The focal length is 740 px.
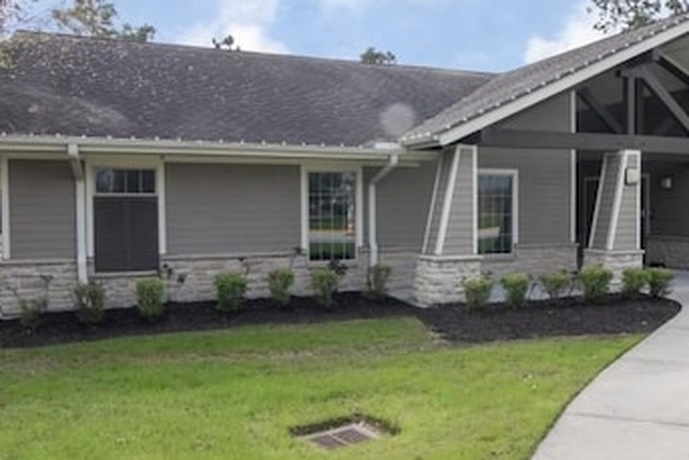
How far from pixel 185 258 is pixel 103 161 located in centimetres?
185

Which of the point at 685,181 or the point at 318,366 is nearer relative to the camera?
the point at 318,366

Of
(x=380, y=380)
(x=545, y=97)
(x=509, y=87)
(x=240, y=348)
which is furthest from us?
(x=509, y=87)

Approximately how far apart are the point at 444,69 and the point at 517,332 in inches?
370

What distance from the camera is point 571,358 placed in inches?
292

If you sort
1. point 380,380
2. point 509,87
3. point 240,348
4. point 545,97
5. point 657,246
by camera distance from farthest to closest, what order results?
point 657,246 > point 509,87 > point 545,97 > point 240,348 > point 380,380

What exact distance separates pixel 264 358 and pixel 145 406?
2.01 metres

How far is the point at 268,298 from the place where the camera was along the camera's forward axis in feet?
39.4

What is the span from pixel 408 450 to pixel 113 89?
972 cm

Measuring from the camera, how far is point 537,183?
13.6 meters

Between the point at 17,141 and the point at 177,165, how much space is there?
2.30m

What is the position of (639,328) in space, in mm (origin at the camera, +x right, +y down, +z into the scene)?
(3765, 1256, 8999)

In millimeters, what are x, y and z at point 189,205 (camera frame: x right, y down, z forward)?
(-2360, -371, 11864)

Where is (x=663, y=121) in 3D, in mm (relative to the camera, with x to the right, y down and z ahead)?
(6729, -2291, 14854)

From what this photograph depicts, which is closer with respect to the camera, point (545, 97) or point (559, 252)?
point (545, 97)

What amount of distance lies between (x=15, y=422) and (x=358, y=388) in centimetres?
263

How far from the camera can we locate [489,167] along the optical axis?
13.2 m

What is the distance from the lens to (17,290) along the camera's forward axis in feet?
36.6

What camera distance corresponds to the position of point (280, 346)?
28.4 feet

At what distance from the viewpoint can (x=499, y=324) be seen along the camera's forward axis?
9578mm

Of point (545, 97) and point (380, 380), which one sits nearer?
point (380, 380)

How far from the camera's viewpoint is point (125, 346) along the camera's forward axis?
907 cm

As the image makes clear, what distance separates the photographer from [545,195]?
1362cm
